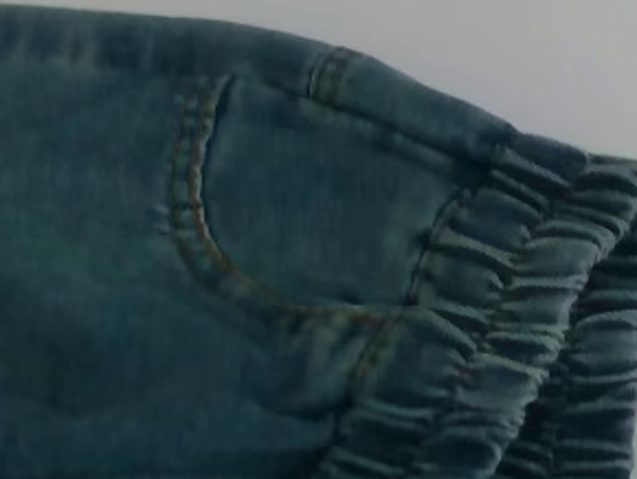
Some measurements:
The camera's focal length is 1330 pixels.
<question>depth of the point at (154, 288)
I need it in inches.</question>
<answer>13.9in</answer>
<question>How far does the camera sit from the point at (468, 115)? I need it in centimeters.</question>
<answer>34.9cm</answer>
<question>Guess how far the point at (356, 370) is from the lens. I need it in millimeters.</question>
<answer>318mm</answer>
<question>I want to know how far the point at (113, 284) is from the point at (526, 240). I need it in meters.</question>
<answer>0.111m</answer>
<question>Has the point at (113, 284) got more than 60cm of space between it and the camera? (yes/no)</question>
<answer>no</answer>
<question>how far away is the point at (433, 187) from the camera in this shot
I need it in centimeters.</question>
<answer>34.3cm</answer>
